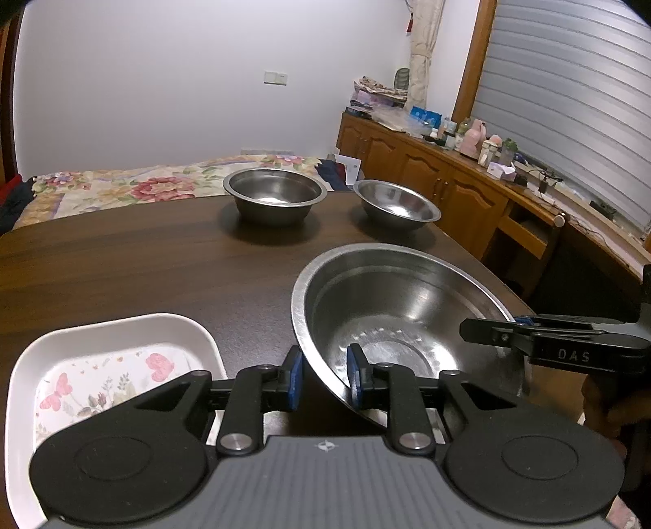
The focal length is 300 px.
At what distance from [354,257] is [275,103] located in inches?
83.61

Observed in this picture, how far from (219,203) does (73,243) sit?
0.679 feet

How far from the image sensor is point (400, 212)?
0.472 meters

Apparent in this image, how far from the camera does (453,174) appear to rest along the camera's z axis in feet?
4.514

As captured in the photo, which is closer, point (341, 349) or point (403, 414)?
point (403, 414)

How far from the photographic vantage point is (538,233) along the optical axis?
1.079 metres

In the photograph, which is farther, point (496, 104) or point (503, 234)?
point (496, 104)

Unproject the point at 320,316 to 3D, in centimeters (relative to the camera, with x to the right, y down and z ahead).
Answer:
(-0.7, 2.2, 20.6)

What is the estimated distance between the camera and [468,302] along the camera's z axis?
0.777 ft

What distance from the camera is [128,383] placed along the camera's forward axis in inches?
6.13

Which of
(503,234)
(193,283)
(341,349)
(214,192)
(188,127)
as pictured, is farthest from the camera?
(188,127)

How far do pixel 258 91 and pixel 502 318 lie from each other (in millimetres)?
2165

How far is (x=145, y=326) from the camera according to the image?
183 mm

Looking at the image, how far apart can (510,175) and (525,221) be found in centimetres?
26.8

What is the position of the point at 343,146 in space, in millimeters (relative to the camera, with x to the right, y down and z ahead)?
(102, -1084, 2219)

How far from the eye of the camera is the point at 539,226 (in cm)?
114.5

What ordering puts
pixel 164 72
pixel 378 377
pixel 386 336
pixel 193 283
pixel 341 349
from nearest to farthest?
pixel 378 377 < pixel 341 349 < pixel 386 336 < pixel 193 283 < pixel 164 72

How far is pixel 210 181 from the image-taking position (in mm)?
1118

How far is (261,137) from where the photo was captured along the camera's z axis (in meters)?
2.000

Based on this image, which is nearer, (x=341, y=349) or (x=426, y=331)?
(x=341, y=349)

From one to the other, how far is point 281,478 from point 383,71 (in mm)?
2679

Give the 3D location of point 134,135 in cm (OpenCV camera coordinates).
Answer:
(-130.4, -99.0, 153.4)

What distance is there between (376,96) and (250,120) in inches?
36.48
